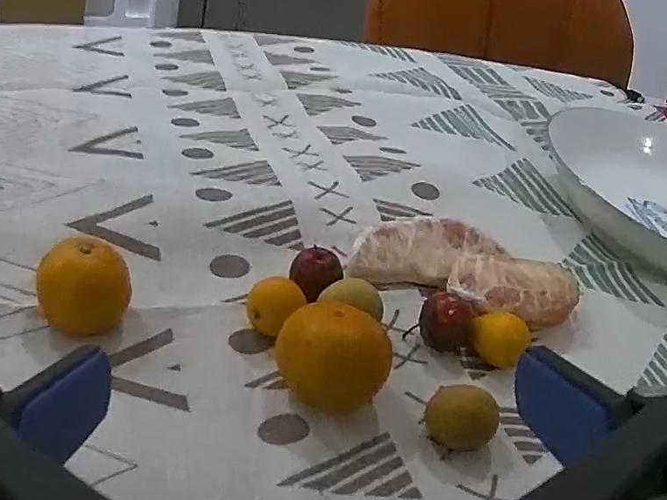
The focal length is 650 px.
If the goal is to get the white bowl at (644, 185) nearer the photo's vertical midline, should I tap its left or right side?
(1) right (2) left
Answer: (1) right
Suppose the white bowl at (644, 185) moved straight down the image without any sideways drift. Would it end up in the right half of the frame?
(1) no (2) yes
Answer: (2) yes
